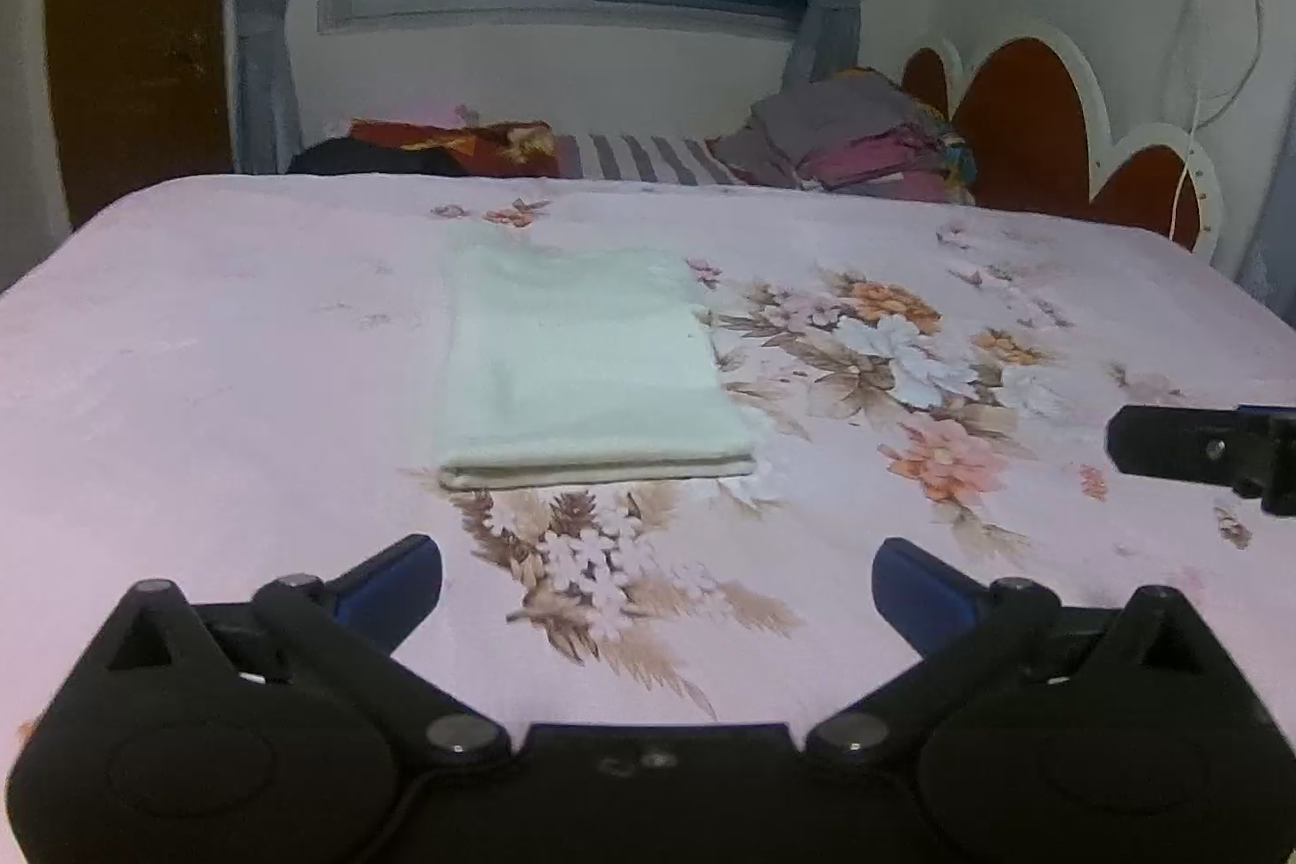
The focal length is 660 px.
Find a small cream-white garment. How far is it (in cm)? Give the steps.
Position in the image: (578, 367)
Endpoints: (446, 361), (714, 351)
Size in pixels = sqrt((714 - 446)^2 + (361 - 351)^2) = 268 px
Physical size ≈ 13.7 cm
Distance = focal length * physical size / size in pixels = 660 * 13.7 / 268 = 33.7 cm
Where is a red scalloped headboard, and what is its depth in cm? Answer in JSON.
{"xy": [1022, 128], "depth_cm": 145.8}
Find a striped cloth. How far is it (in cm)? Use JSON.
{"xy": [639, 160], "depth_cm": 180.3}
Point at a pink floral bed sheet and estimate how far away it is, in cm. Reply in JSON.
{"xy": [229, 360], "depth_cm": 40.0}
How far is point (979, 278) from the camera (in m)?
0.60
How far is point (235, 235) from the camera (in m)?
0.57
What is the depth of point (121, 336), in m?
0.40
